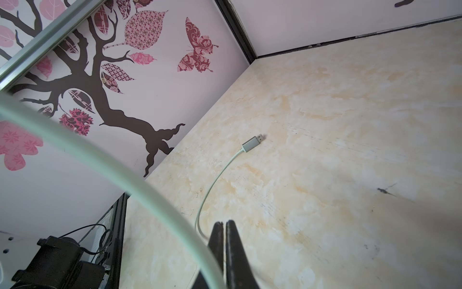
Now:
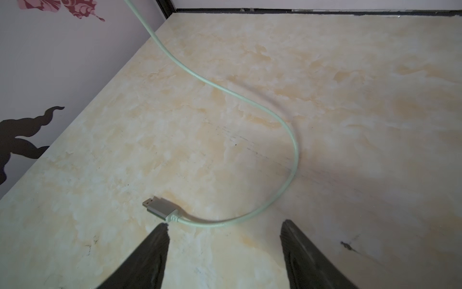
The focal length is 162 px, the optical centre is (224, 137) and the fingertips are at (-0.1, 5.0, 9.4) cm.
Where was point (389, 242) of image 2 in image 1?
[425, 187]
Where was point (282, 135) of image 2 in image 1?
[334, 123]
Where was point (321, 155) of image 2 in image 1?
[368, 134]
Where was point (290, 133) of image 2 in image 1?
[341, 122]
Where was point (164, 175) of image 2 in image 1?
[244, 154]
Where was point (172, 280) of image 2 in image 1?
[246, 210]
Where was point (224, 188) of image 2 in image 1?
[285, 160]
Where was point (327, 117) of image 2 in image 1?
[377, 107]
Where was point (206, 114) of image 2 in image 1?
[275, 117]
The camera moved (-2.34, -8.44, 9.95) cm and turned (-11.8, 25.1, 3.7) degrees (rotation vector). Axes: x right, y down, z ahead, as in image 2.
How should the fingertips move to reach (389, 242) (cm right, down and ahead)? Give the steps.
Same point in image 1: (425, 187)
Lens distortion: small
Without the rotation = (425, 187) rotated by (11.8, -25.1, -3.7) degrees = (301, 135)
Disparity in y = 135 − 242 = -107 px
Pixels from centre = 135 − 137 = -2 px
Depth = (focal length × move down − pixels from centre × move ahead) / disparity = (162 × (-8.44) − (-2) × 9.95) / (-107) = (-1367.28 − (-19.9)) / (-107) = -1347.38 / (-107) = 12.6 cm
Right of the camera ≈ 12.8 cm
Down from the camera ≈ 7.7 cm
Offset = (right, down, depth) − fingertips = (12.8, 7.7, 12.6) − (-0.1, 5.0, 9.4) = (12.9, 2.7, 3.2) cm
Between the fingers? no
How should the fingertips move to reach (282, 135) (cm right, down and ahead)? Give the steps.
Same point in image 1: (334, 123)
Lens distortion: small
Without the rotation = (334, 123) rotated by (11.8, -25.1, -3.7) degrees = (250, 89)
Disparity in y = 89 − 135 = -46 px
Pixels from centre = 89 − 137 = -48 px
Depth = (focal length × move down − pixels from centre × move ahead) / disparity = (162 × (-8.44) − (-48) × 9.95) / (-46) = (-1367.28 − (-477.6)) / (-46) = -889.68 / (-46) = 19.3 cm
Right of the camera = (x − centre x) × depth / focal length = (282 − 224) × 19.3 / 162 = 6.9 cm
Down from the camera = (y − centre y) × depth / focal length = (135 − 137) × 19.3 / 162 = -0.2 cm
Offset = (right, down, depth) − fingertips = (6.9, -0.2, 19.3) − (-0.1, 5.0, 9.4) = (7.0, -5.2, 9.9) cm
Between the fingers? no
